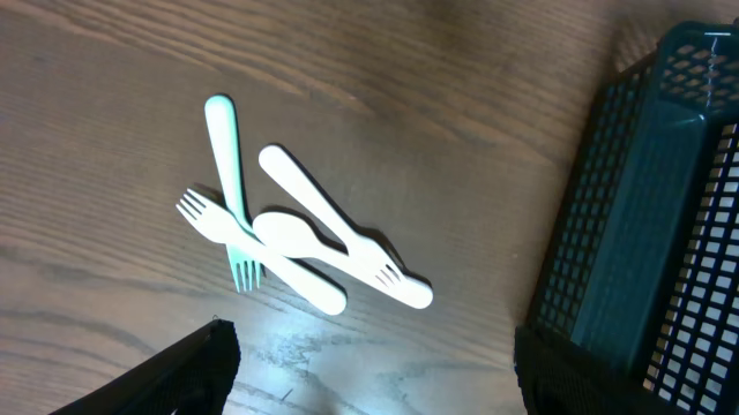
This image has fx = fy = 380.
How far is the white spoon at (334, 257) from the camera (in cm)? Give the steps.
Actual span: about 16.1 cm
Edge pixels: (255, 218), (429, 305)
Span in pixels = sqrt((429 - 255)^2 + (305 - 218)^2) = 195 px
Distance from the camera = focal length * actual span / span in pixels = 380 * 16.1 / 195 = 31.4 cm
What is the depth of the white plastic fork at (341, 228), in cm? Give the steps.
Actual span: about 15.6 cm
Edge pixels: (262, 149), (397, 284)
Span in pixels = sqrt((397 - 262)^2 + (284 - 149)^2) = 191 px
Distance from the camera = focal length * actual span / span in pixels = 380 * 15.6 / 191 = 31.0 cm
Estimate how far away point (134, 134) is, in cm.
30.9
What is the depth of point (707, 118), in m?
0.32
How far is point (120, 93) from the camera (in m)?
0.31
